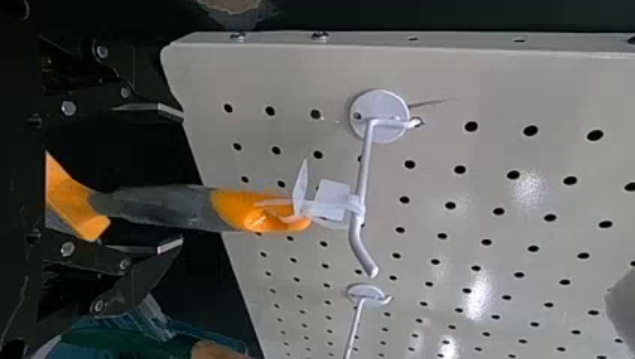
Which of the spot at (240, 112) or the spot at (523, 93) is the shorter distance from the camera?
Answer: The spot at (523, 93)
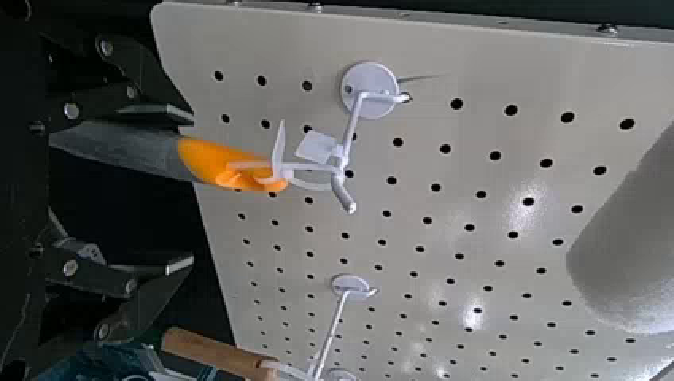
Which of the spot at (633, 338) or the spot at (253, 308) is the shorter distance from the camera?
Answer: The spot at (633, 338)
